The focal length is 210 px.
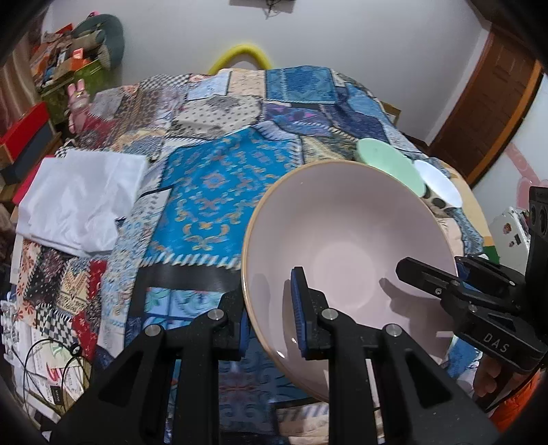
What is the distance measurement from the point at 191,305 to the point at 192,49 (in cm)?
156.3

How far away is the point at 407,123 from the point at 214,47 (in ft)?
6.381

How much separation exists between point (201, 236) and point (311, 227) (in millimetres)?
135

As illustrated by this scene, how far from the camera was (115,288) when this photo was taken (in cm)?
21.3

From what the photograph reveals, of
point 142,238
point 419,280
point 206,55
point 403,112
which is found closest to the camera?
point 419,280

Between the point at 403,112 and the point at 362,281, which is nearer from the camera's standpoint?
the point at 362,281

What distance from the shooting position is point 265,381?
153mm

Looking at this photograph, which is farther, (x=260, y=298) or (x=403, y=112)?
(x=403, y=112)

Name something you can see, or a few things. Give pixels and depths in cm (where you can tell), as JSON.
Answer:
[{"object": "big pink bowl", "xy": [346, 253], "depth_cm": 15.8}, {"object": "white bowl", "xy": [438, 187], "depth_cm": 38.1}, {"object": "green bowl", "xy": [389, 163], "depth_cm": 35.9}, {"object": "folded white cloth", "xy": [82, 199]}]

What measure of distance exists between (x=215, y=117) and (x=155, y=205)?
0.299 meters

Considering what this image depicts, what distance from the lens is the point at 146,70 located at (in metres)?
1.005

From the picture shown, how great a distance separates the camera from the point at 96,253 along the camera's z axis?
0.334 metres

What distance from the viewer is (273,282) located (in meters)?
0.118

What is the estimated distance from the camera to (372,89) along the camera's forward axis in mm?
1413

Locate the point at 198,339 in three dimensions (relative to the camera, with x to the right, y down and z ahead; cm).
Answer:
(-2.7, 4.1, 6.2)

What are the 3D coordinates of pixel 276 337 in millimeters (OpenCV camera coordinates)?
(1, 59, 95)

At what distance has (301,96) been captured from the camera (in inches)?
25.09

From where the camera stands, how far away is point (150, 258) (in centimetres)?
21.4
